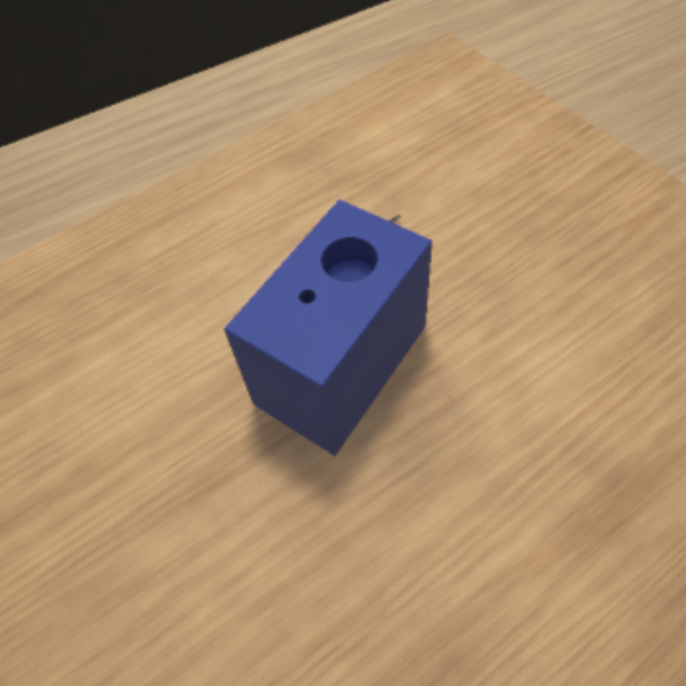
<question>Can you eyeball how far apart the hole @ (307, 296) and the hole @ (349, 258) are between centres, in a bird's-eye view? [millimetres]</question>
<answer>26mm</answer>
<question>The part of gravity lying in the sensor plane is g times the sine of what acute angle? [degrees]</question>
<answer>31 deg</answer>
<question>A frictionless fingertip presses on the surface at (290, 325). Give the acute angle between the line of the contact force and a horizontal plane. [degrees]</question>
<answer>90 deg</answer>
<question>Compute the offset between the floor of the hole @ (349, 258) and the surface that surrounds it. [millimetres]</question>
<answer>16mm</answer>
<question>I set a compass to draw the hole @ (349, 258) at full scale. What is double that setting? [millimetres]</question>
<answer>25mm</answer>
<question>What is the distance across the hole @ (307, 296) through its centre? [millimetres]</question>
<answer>7mm</answer>
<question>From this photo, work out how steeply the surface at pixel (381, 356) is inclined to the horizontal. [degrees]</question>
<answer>90 deg</answer>
